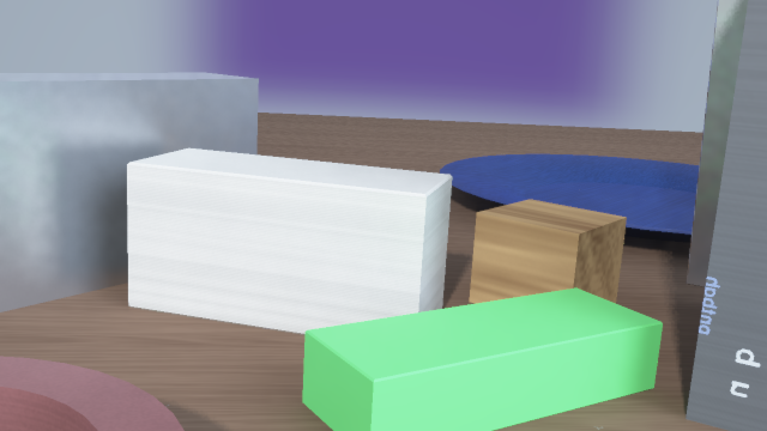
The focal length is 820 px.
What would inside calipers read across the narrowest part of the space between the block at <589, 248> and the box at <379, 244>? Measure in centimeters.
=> approx. 1.9 cm
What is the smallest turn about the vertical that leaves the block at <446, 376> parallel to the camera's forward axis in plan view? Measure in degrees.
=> approx. 58°
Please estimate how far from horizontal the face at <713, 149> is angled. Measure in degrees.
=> approx. 79°
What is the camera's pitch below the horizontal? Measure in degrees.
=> approx. 13°
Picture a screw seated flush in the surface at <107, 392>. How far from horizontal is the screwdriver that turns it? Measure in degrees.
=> approx. 90°
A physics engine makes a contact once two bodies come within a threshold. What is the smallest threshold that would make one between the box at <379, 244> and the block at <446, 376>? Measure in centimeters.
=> approx. 1.7 cm
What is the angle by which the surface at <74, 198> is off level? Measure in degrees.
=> approx. 90°
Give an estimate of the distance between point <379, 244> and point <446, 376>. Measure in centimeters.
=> approx. 6.7 cm
